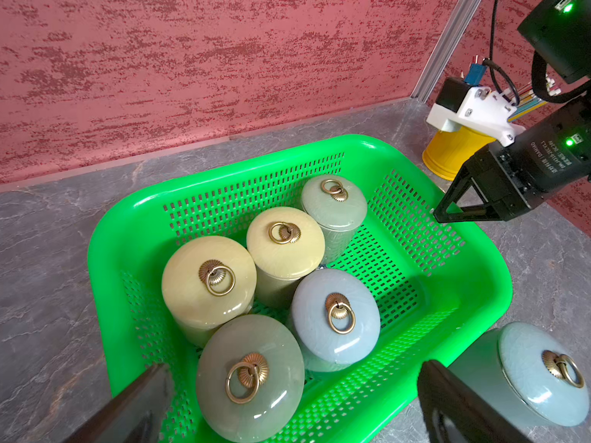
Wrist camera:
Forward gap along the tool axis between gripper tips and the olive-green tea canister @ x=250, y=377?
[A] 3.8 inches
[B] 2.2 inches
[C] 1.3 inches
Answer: B
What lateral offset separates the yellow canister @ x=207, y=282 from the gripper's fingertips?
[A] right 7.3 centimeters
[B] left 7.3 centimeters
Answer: B
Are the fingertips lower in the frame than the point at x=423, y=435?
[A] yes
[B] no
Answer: B
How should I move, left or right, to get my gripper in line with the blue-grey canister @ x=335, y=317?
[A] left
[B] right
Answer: B
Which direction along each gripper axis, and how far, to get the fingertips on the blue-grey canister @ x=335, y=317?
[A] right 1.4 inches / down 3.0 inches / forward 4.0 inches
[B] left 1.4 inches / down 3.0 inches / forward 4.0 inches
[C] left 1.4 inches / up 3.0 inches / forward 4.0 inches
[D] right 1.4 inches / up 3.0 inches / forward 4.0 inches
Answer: A
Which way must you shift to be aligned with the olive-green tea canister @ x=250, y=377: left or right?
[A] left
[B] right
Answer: A
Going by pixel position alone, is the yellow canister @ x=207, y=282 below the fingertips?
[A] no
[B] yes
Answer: A
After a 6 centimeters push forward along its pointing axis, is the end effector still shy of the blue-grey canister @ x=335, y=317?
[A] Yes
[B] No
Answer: A
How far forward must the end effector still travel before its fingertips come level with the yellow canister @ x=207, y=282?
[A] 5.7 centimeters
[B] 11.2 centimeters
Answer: B
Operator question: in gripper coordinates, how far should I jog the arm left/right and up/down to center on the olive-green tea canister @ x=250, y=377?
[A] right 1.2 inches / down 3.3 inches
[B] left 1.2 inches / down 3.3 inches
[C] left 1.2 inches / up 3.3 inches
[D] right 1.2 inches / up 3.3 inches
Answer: B
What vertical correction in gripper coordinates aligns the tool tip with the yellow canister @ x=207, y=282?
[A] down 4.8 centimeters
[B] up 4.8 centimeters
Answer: A
